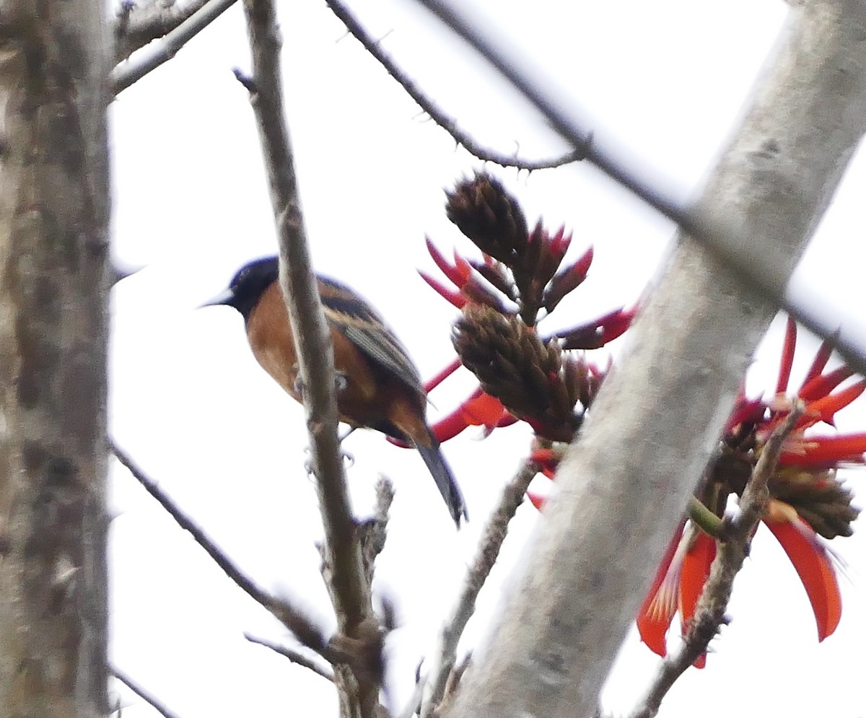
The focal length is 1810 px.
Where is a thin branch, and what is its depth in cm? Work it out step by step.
Position in the image: (722, 567)
Edge pixels: (652, 715), (797, 401)
Apparent size = sqrt((797 - 652)**2 + (715 - 401)**2) = 346 px
Actual size ~ 14.6 cm
Distance = focal length * actual size / apparent size = 1810 * 14.6 / 346 = 76.4 cm
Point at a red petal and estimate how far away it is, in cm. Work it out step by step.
Position in the image: (649, 611)
Edge pixels: (649, 648), (680, 522)
Apparent size = sqrt((680 - 649)**2 + (648 - 522)**2) = 130 px
Actual size ~ 6.1 cm
Distance = focal length * actual size / apparent size = 1810 * 6.1 / 130 = 84.9 cm
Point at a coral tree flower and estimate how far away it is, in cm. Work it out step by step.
Position in the image: (788, 504)
Edge pixels: (663, 654), (848, 369)
Apparent size = sqrt((848 - 663)**2 + (654 - 369)**2) = 340 px
Actual size ~ 15.4 cm
Distance = focal length * actual size / apparent size = 1810 * 15.4 / 340 = 82.0 cm
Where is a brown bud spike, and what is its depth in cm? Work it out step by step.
Position in the image: (516, 368)
Edge pixels: (464, 309), (573, 431)
Apparent size = sqrt((573 - 464)**2 + (431 - 309)**2) = 164 px
Actual size ~ 7.3 cm
Distance = focal length * actual size / apparent size = 1810 * 7.3 / 164 = 80.6 cm
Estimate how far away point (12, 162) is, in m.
0.73
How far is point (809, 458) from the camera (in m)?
0.81
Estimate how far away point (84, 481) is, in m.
0.69
